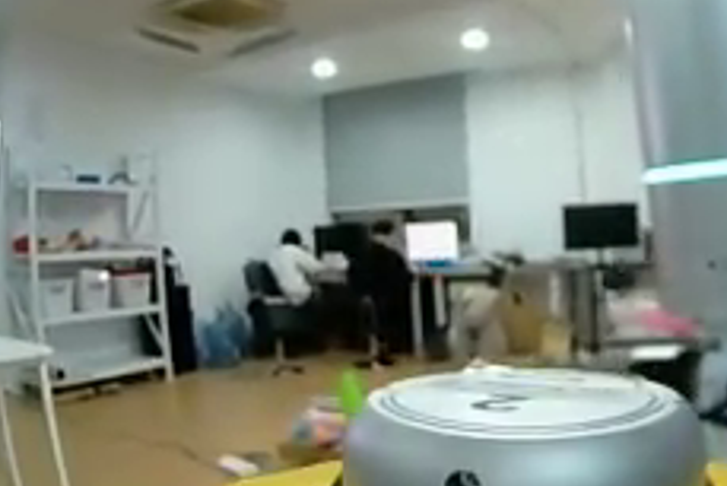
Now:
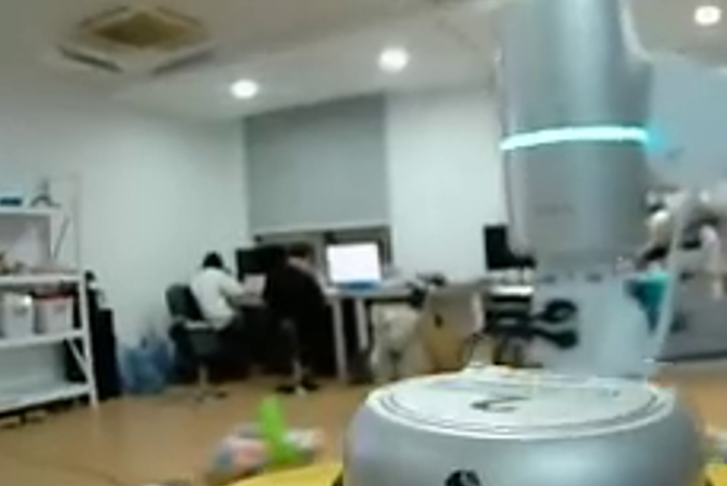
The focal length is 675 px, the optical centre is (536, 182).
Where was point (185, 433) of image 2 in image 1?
[262, 406]
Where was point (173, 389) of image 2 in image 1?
[249, 362]
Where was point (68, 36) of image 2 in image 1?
[146, 17]
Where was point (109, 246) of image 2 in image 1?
[188, 222]
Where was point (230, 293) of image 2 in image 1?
[308, 270]
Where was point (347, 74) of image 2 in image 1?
[427, 55]
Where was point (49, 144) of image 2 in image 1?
[127, 123]
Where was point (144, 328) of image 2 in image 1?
[221, 303]
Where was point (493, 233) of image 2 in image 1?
[572, 213]
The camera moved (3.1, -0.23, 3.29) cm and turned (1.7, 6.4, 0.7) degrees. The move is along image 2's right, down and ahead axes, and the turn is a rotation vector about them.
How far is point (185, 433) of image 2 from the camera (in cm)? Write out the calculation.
Same point in image 1: (262, 406)
Lens distortion: too large to triangulate
Depth: about 348.3 cm
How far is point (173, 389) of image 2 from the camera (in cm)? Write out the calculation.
Same point in image 1: (249, 362)
Lens distortion: too large to triangulate
Depth: about 468.4 cm
